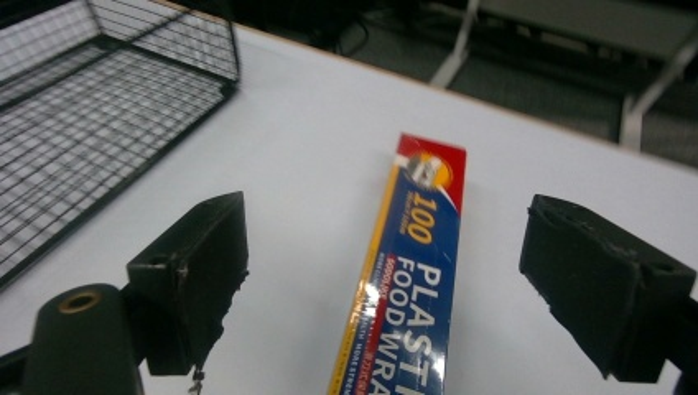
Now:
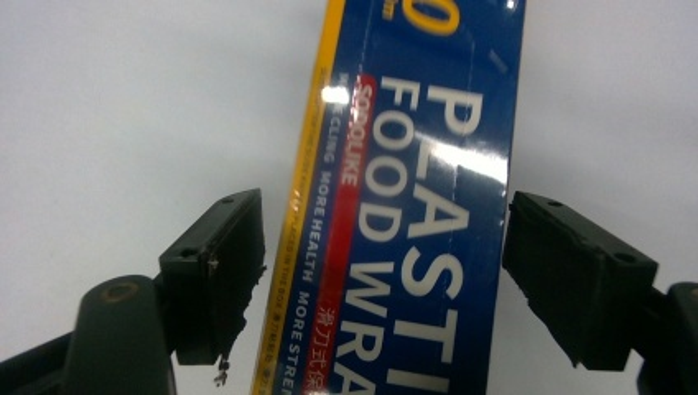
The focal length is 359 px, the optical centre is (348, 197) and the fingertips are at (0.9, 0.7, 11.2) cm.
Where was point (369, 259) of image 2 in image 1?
[390, 332]
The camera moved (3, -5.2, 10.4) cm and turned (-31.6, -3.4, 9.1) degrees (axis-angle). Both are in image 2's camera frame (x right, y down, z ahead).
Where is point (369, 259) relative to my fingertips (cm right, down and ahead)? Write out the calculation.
Match in image 1: (390, 332)
Lens distortion: small
Corrected for the turn = (390, 332) rotated by (31.6, 3.4, -9.1) degrees = (414, 119)
Parallax in y = 119 - 259 = -140 px
Pixels from centre = 119 - 197 = -78 px
Depth = (focal length · move down - pixels from centre · move ahead) / parallax = (359 · (-5.2) - (-78) · 10.4) / (-140) = (-1866.8 - (-811.2)) / (-140) = -1055.6 / (-140) = 7.5 cm
Right of the camera = (x - centre x) · depth / focal length = (369 - 348) · 7.5 / 359 = 0.4 cm
Down from the camera = (y - centre y) · depth / focal length = (259 - 197) · 7.5 / 359 = 1.3 cm
From the fingertips = (right, down, depth) - fingertips = (0.4, 1.3, 7.5) - (0.9, 0.7, 11.2) = (-0.5, 0.6, -3.7) cm
Between the fingers? maybe
